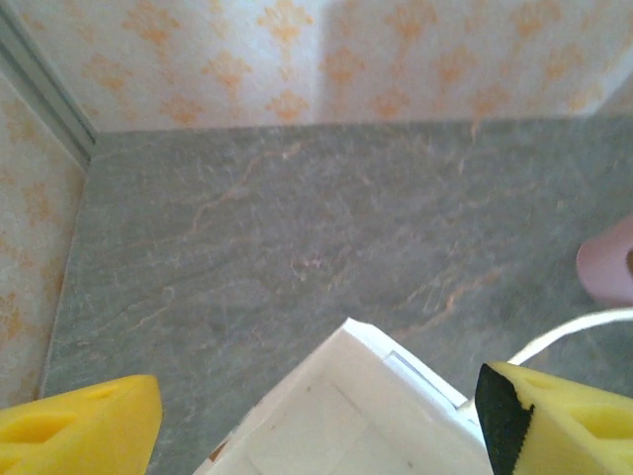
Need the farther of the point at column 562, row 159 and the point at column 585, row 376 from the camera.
the point at column 562, row 159

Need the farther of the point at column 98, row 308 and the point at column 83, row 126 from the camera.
the point at column 83, row 126

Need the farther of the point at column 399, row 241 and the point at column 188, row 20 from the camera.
the point at column 399, row 241

